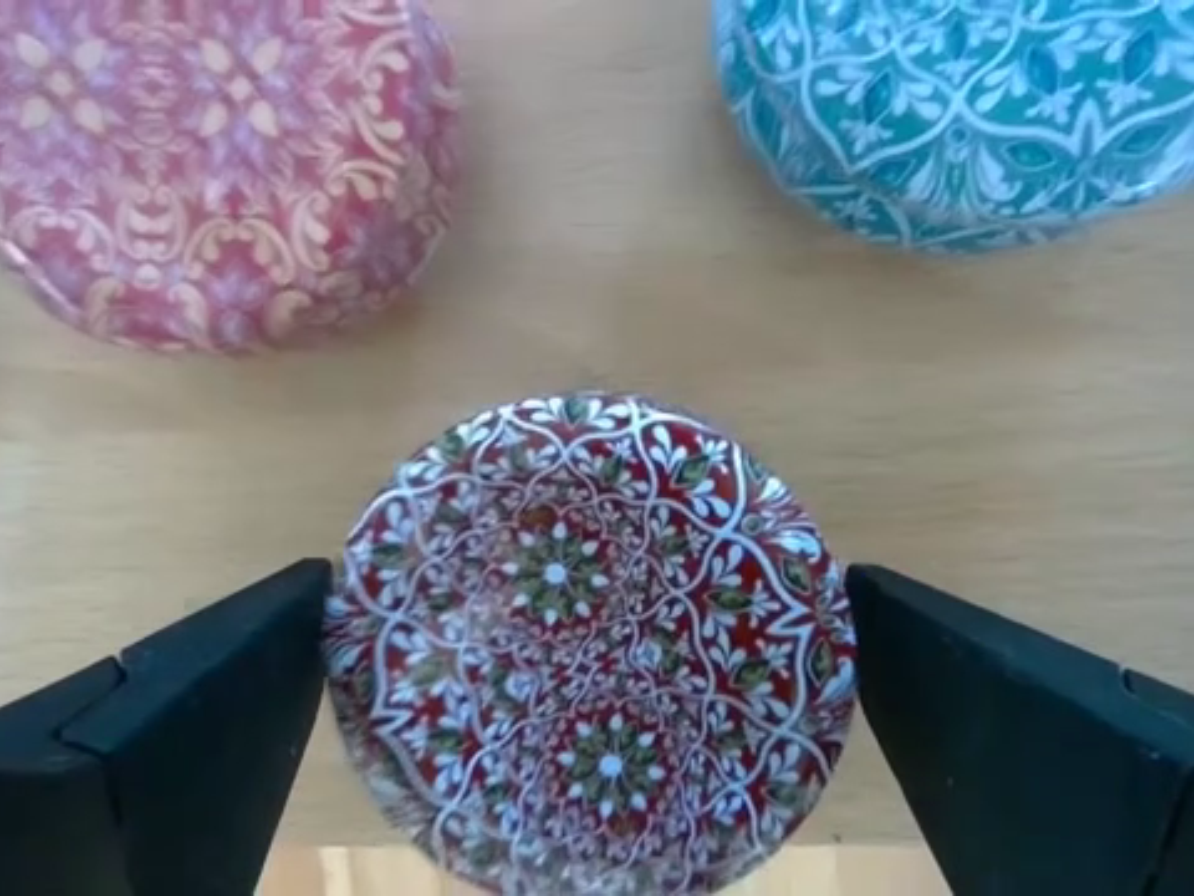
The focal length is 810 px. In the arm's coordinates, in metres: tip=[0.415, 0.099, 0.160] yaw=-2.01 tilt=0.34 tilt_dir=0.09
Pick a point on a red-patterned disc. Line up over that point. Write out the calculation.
Red-patterned disc: at (200, 163)
Where the gripper would land: (584, 596)
Error right in the image ≈ -0.042 m
Error up in the image ≈ 0.054 m
Image right, in the arm's axes = (cos(yaw), sin(yaw)) = (cos(-2.01), sin(-2.01)) = (-0.425, -0.905)
Image up, in the arm's axes = (-sin(yaw), cos(yaw)) = (0.905, -0.425)
Move = error right × image right + error up × image up = -0.042 × (-0.425, -0.905) + 0.054 × (0.905, -0.425) = (0.067, 0.015) m
Goal = tip + move = (0.415, 0.099) + (0.067, 0.015) = (0.482, 0.114) m
Length of the move = √(0.067² + 0.015²) = 0.069 m
Already lined up (within 0.02 m)? 0.069 ≥ 0.02, so no
